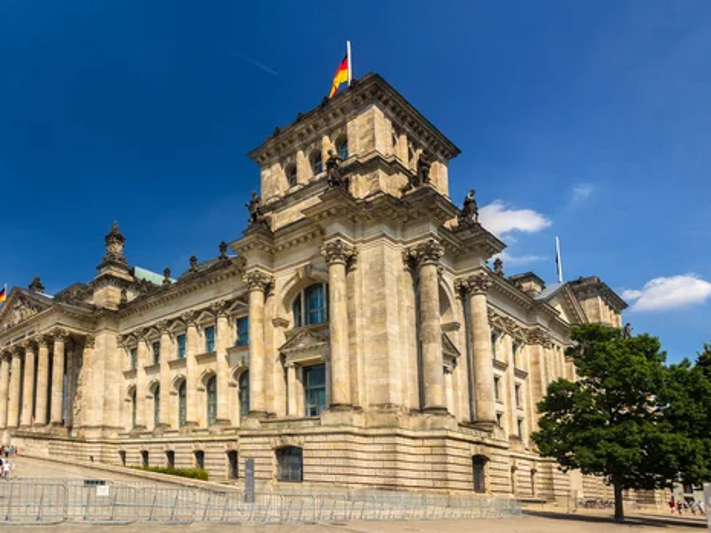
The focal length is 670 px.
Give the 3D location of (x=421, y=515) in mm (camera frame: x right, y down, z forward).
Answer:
(2553, 9725, 26309)

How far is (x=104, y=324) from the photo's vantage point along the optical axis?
54495mm

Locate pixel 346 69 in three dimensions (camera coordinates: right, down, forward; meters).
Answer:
(-0.56, -11.69, 39.70)

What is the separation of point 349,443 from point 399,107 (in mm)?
20388

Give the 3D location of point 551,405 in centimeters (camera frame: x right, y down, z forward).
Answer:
(1070, 762, 3737)

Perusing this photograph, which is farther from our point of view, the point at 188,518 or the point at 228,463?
the point at 228,463

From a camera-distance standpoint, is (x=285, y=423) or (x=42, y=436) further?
(x=42, y=436)

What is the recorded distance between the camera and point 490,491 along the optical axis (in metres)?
34.4

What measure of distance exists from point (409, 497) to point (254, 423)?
11.4 metres

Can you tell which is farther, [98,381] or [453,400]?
[98,381]

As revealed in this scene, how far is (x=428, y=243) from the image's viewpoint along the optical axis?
1390 inches

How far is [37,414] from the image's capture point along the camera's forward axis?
53.1 m

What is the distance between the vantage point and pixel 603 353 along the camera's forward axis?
36.2m

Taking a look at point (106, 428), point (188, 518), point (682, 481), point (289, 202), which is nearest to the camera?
point (188, 518)

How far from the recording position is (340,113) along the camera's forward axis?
4071cm

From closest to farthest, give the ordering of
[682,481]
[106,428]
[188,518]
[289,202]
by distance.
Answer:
1. [188,518]
2. [682,481]
3. [289,202]
4. [106,428]

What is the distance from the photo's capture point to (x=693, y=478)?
32796mm

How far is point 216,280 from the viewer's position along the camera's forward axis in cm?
4663

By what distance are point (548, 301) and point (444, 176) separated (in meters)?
17.0

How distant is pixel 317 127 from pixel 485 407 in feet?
64.5

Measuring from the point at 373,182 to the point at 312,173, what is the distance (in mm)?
6226

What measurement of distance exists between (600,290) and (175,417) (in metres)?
45.5

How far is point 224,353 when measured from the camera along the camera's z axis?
148 ft
